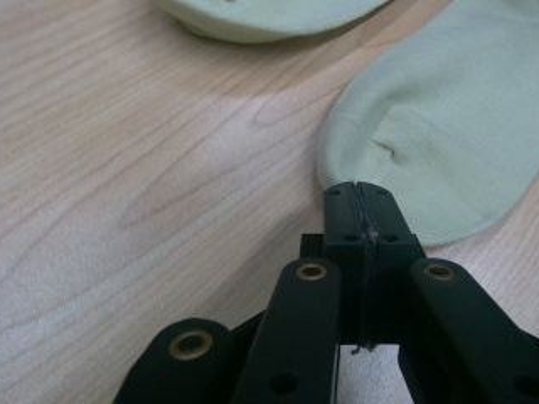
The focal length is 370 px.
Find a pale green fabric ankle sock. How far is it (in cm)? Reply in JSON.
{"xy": [447, 123], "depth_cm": 13.6}
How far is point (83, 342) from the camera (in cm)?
8.7
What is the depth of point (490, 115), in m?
0.144
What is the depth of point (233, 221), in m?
0.107
